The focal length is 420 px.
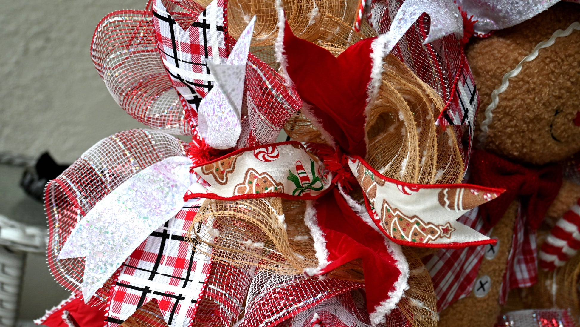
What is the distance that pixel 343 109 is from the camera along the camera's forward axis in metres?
0.37

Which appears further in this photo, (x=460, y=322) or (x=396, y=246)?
(x=460, y=322)

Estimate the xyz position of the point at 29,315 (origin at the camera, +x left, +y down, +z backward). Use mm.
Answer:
(502, 292, -808)

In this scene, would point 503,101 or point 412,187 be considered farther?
point 503,101

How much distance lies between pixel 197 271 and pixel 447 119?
27 centimetres

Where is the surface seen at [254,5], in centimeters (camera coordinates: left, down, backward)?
(3, -15, -40)

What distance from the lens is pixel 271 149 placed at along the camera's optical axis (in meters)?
0.38

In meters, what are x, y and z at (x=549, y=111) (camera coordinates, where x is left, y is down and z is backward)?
(-0.27, -0.06, -0.44)

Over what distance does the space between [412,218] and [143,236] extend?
255 millimetres

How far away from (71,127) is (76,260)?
1.96ft

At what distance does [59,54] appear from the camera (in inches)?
36.0

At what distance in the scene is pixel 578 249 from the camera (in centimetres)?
56

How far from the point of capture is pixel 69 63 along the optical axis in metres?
0.92

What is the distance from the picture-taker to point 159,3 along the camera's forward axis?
0.38 meters

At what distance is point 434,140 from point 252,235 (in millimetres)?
189

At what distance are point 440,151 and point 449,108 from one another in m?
0.06

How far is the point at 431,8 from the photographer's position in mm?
359

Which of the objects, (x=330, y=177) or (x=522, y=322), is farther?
(x=522, y=322)

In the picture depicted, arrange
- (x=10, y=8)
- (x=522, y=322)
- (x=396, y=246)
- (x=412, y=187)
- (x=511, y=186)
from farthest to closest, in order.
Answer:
1. (x=10, y=8)
2. (x=522, y=322)
3. (x=511, y=186)
4. (x=396, y=246)
5. (x=412, y=187)

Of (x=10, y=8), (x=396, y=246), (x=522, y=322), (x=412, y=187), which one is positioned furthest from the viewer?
(x=10, y=8)

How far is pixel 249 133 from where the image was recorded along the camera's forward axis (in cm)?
39

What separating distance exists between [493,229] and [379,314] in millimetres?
214

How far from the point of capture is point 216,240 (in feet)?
1.29
